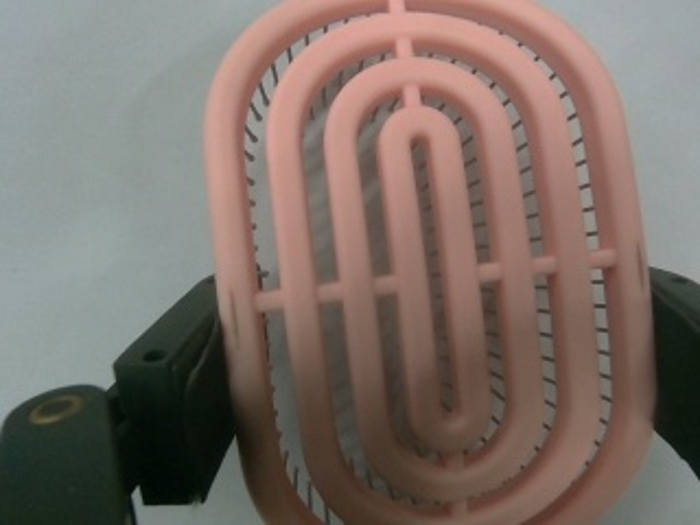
Give me the depth of the spot at pixel <173, 427>. (Unit: millimeters) -> 65
At which pixel can you see the pink brush, and how far away, in millimeters? Answer "NOT_FOUND" if you can't see it. -> <427, 263>, 75 mm
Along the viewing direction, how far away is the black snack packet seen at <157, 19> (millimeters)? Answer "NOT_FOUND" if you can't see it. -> NOT_FOUND
